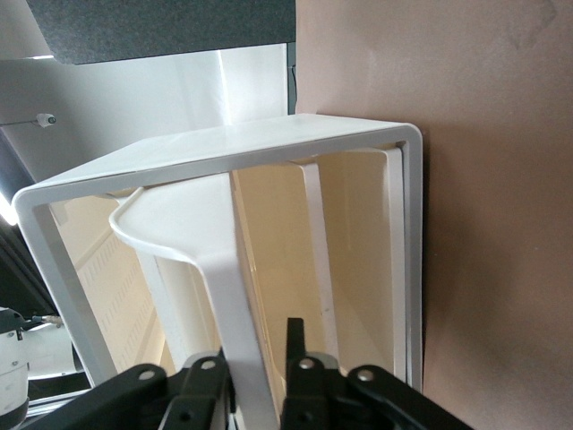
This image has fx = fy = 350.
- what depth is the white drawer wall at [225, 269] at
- 4.7 in
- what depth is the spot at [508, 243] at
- 8.0 in
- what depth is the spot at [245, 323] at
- 4.8 in
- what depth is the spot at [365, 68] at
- 14.1 in
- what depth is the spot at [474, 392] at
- 10.2 in
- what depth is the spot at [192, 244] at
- 5.2 in
